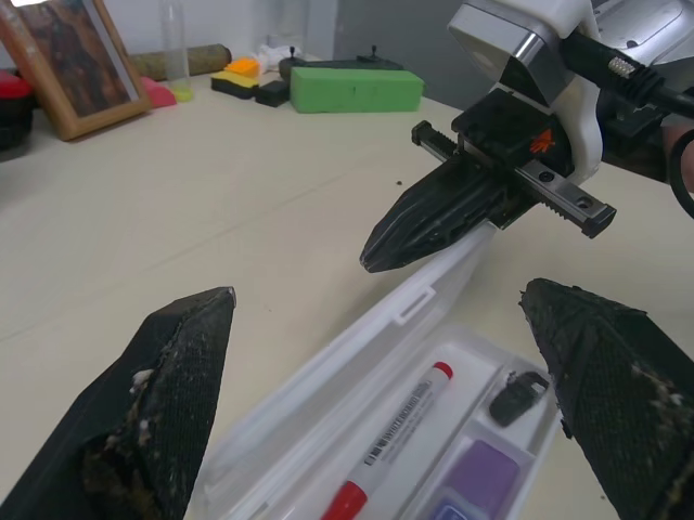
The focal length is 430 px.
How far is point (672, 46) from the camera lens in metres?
0.179

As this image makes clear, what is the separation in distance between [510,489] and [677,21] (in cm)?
22.6

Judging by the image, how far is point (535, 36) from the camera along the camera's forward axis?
5.77 inches

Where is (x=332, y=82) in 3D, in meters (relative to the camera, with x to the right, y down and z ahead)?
(-0.017, -0.264, 0.619)

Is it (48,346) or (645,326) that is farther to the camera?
(48,346)

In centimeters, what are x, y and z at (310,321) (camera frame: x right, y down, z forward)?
(-2.3, 3.9, 29.5)

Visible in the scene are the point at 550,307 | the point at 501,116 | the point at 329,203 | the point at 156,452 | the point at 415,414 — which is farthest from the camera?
the point at 329,203

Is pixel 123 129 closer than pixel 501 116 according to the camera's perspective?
No

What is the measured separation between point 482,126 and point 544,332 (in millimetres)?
136

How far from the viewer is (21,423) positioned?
0.222m

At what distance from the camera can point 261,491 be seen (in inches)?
7.96

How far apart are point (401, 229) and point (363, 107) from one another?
20.14 inches

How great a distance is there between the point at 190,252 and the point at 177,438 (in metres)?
0.293

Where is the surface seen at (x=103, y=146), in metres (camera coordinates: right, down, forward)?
(-0.273, -0.134, 0.484)

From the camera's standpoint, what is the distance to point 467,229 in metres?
0.219

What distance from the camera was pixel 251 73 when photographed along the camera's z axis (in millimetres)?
714

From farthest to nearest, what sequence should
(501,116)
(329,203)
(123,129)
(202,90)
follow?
(202,90), (123,129), (329,203), (501,116)

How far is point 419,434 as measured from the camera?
0.238 m

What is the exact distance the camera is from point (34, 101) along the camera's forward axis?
439 mm

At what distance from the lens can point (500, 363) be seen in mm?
286

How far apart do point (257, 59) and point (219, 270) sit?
1.924 ft

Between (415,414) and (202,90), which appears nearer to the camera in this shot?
(415,414)

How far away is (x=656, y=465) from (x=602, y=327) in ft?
0.073
